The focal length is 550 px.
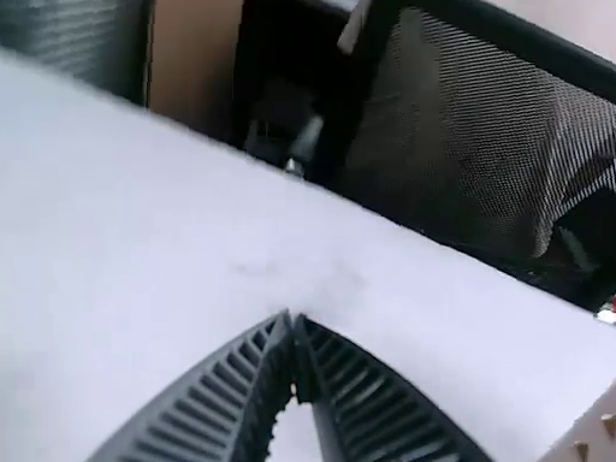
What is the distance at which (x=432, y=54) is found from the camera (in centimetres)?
49.6

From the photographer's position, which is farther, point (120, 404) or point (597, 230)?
point (597, 230)

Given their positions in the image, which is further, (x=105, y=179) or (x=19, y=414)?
(x=105, y=179)

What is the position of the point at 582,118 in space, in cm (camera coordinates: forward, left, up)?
(48.6, -24.6, 10.1)

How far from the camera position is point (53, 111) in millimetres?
347

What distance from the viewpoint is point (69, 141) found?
13.06 inches

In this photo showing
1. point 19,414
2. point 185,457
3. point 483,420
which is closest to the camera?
point 185,457

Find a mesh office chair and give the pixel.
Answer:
(516, 144)

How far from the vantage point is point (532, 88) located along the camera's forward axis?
1.577 ft

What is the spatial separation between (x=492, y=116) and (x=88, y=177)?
37.0cm

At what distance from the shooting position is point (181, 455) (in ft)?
0.292

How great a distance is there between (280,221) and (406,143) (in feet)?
0.843

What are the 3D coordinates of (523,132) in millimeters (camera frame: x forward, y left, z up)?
(515, -205, 93)

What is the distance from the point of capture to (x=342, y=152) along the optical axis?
597 millimetres

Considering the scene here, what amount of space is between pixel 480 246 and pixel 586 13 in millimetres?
289

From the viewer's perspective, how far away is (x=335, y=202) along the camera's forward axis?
0.395 meters

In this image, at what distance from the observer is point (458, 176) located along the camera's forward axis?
569 millimetres

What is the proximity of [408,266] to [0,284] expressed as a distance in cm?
24.3
